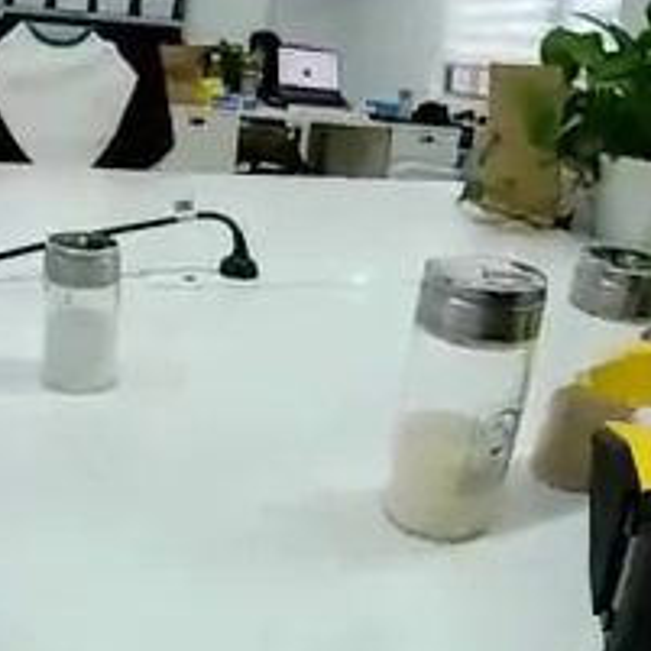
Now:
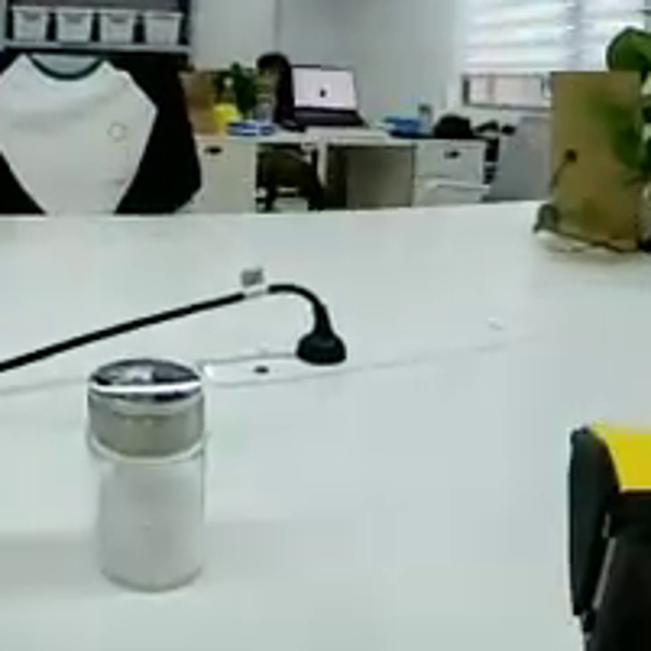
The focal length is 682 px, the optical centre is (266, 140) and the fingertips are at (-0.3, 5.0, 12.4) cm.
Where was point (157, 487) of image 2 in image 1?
[89, 317]
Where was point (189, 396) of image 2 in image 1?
[113, 250]
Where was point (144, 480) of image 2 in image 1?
[80, 313]
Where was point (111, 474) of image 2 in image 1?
[56, 312]
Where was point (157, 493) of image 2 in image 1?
[89, 322]
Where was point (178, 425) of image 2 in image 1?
[102, 269]
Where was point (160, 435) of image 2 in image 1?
[89, 273]
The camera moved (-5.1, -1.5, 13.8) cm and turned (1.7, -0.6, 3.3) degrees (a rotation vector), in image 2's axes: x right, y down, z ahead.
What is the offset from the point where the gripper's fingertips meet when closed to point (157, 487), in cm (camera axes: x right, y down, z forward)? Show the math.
In image 1: (89, 317)
Lens distortion: too large to triangulate
Estimated depth ≈ 22.2 cm
Right of the camera ≈ -4.0 cm
Down from the camera ≈ 12.6 cm
From the fingertips = (right, down, depth) − fingertips = (-4.0, 12.6, 22.2) − (-0.3, 5.0, 12.4) = (-3.7, 7.6, 9.8) cm
Would closing now pinch that exact spot? no
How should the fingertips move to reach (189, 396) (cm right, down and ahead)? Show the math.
In image 1: (113, 250)
Lens distortion: too large to triangulate
Estimated depth ≈ 23.1 cm
Right of the camera ≈ -2.8 cm
Down from the camera ≈ 9.2 cm
From the fingertips = (right, down, depth) − fingertips = (-2.8, 9.2, 23.1) − (-0.3, 5.0, 12.4) = (-2.5, 4.2, 10.7) cm
Would closing now pinch that exact spot? no
